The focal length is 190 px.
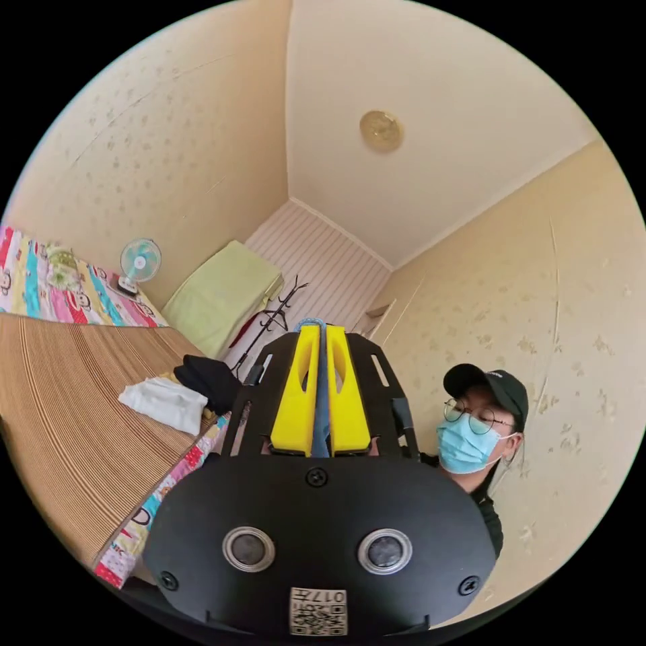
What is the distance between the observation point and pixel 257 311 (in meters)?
2.905

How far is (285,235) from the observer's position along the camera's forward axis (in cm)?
321.4

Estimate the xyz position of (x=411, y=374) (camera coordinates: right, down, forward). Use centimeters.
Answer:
(62.1, 31.7, 128.6)

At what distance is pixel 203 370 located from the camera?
3.186ft

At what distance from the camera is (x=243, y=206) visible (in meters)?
2.370

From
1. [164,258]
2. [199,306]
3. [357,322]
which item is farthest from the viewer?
[357,322]

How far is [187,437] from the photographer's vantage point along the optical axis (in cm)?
65.2

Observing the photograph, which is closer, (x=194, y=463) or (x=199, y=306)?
(x=194, y=463)

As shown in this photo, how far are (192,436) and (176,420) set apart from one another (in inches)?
4.25

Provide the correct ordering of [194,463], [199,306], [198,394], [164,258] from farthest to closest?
[199,306] > [164,258] > [198,394] > [194,463]

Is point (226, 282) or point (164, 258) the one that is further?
point (226, 282)

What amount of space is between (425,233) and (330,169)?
168.6 centimetres

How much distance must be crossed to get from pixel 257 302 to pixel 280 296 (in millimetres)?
491

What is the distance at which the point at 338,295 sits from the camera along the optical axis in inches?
133.28

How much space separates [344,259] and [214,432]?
334.1cm

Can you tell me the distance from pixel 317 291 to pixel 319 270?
0.391 metres

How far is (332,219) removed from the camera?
10.851 ft

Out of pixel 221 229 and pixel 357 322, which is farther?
pixel 357 322

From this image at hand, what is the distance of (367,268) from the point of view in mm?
3487

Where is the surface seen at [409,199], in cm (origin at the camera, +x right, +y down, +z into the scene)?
(109.0, -171.3, 200.2)

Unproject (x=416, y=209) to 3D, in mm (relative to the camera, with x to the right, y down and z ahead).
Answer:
(1202, -1602, 2057)

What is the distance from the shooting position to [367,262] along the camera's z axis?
3.498 m

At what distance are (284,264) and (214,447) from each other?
3.023 m
